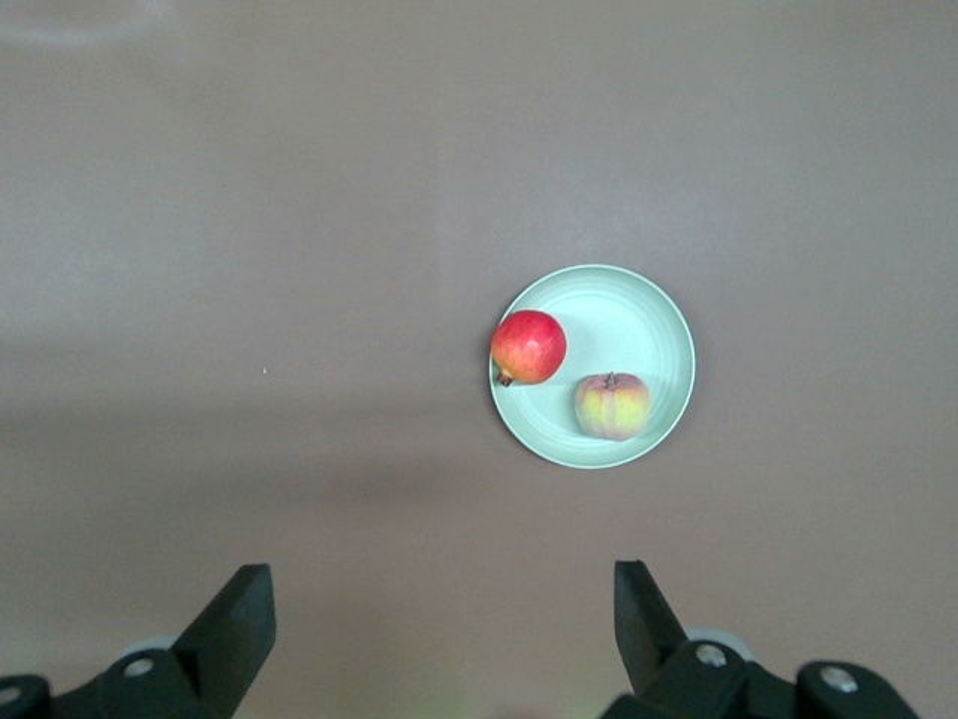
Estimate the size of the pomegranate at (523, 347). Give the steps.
Physical size ≈ 7.7 cm
Edges: (491, 349), (566, 345)
Size in the image = √((566 - 491)² + (349 - 345)²) = 75 px
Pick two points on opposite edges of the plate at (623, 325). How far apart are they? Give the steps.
Physical size ≈ 22.7 cm
Edges: (563, 465), (624, 269)
Size in the image = √((624 - 563)² + (465 - 269)²) = 205 px
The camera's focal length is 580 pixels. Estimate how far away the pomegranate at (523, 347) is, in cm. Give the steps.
Distance = focal length · physical size / size in the image = 580 · 7.7 / 75 = 59.5 cm
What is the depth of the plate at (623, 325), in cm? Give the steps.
Distance = focal length · physical size / size in the image = 580 · 22.7 / 205 = 64.2 cm
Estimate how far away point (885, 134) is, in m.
0.619
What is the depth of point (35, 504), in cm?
70.2
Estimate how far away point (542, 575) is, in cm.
68.6
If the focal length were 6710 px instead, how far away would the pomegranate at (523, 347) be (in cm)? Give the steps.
Distance = focal length · physical size / size in the image = 6710 · 7.7 / 75 = 688.9 cm
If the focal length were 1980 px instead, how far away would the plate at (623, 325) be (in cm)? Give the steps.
Distance = focal length · physical size / size in the image = 1980 · 22.7 / 205 = 219.2 cm
